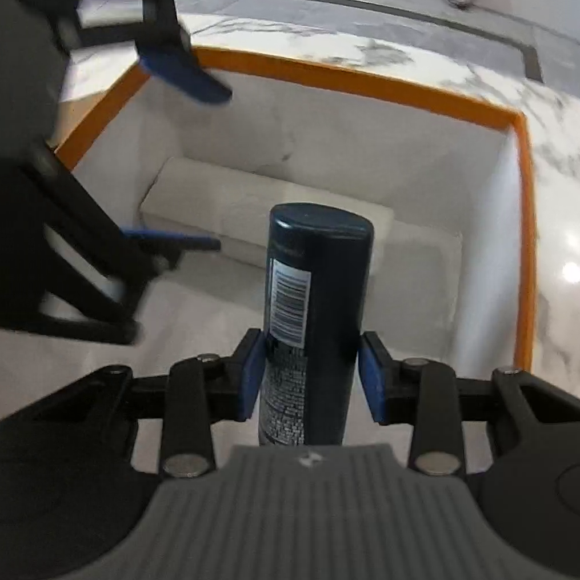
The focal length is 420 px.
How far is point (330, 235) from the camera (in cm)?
10.6
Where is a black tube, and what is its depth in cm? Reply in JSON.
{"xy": [319, 250], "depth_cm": 10.6}
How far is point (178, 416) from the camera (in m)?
0.07
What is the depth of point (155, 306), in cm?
25.5
